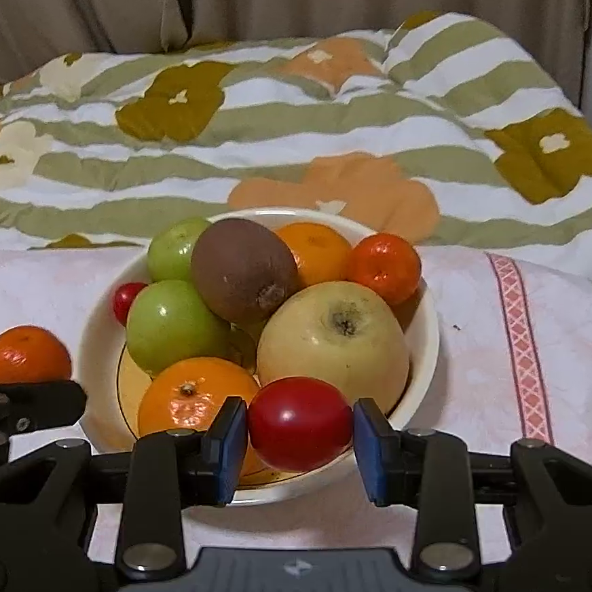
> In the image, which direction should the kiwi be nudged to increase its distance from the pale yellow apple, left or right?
left
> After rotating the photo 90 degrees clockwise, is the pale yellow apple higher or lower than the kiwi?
lower
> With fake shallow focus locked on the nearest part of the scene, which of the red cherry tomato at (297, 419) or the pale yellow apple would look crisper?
the red cherry tomato
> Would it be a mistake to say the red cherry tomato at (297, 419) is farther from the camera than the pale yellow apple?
yes
